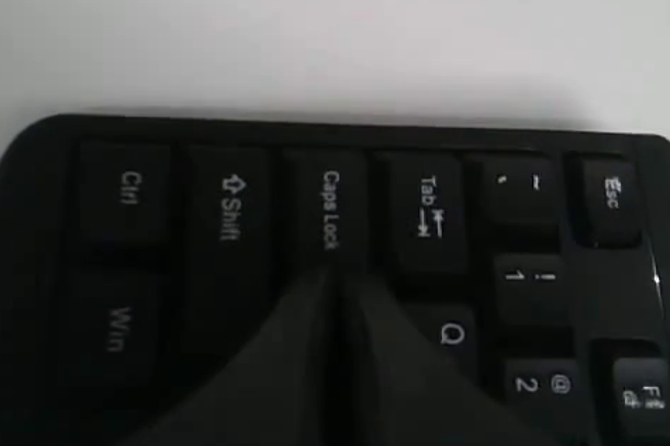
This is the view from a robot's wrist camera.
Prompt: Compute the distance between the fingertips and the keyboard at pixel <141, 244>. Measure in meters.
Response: 0.039 m.

